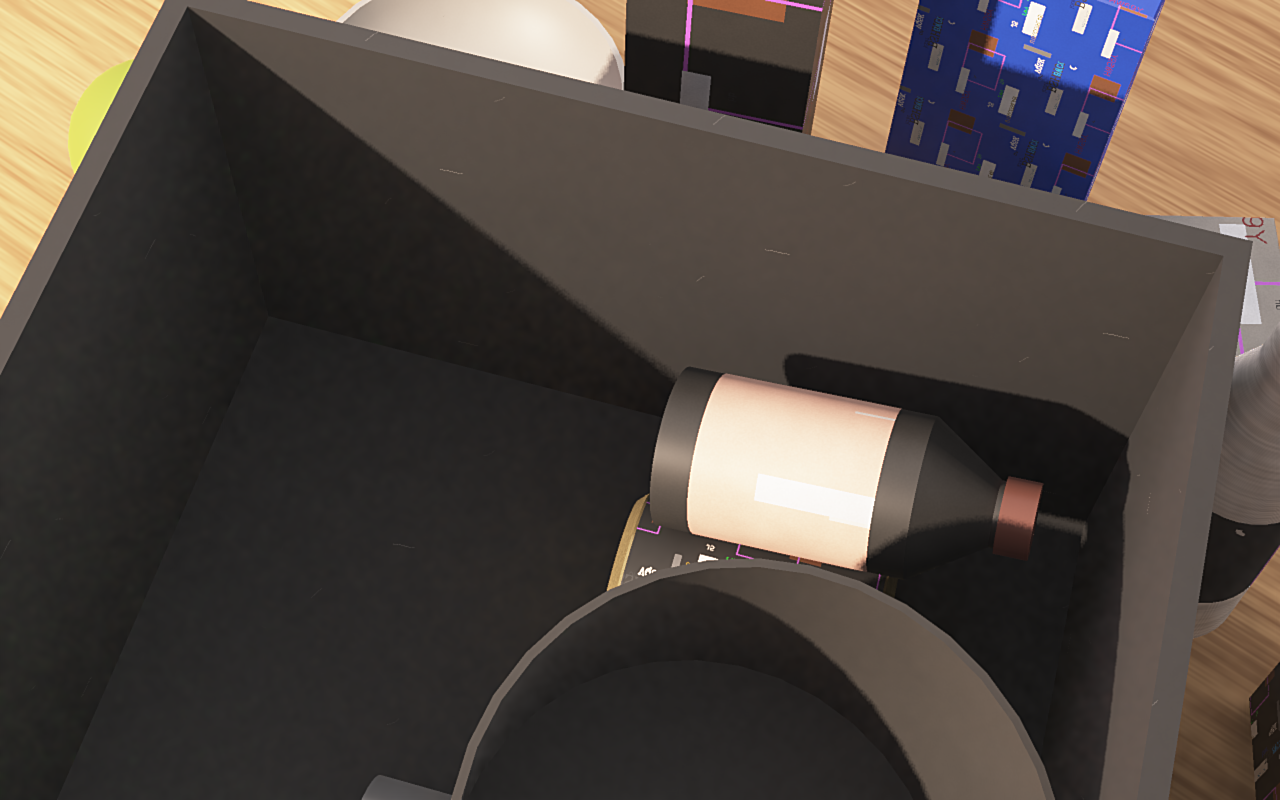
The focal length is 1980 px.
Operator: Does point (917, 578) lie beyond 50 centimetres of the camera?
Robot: yes
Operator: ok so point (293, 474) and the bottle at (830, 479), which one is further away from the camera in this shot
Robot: point (293, 474)
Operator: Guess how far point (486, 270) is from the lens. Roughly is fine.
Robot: about 83 centimetres
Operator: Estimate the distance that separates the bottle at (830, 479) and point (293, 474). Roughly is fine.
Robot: about 27 centimetres
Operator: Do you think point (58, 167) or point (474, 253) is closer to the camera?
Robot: point (474, 253)
